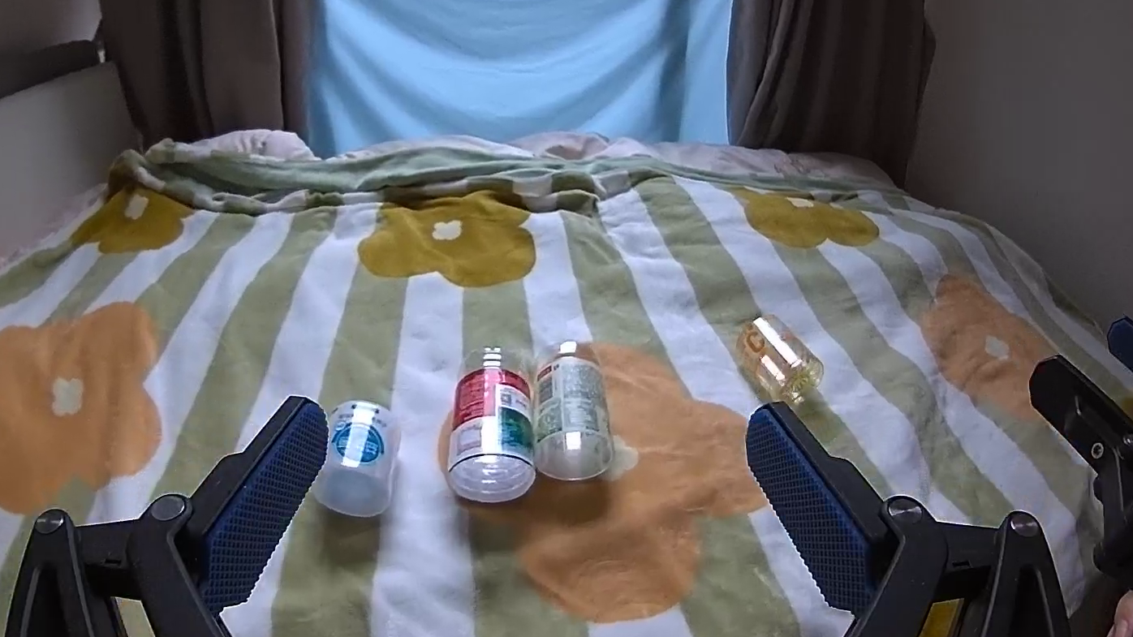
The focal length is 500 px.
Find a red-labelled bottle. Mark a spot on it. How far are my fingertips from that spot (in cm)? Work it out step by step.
Where the fingertips would meet: at (538, 392), depth: about 13.1 cm
Red-labelled bottle: at (491, 425), depth: about 34.5 cm
Forward = object depth - fingertip depth = 34.5 - 13.1 = 21.4 cm
Right of the fingertips: about -3.4 cm
Down from the fingertips: about 8.3 cm
Distance = sqrt(forward^2 + right^2 + down^2) = sqrt(21.4^2 + (-3.4)^2 + 8.3^2) = 23.2 cm
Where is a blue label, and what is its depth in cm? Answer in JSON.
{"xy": [367, 455], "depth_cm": 31.5}
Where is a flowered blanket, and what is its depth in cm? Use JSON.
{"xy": [621, 575], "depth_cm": 29.3}
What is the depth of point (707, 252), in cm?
63.8
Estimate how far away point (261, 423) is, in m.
0.389
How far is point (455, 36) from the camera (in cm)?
109.4
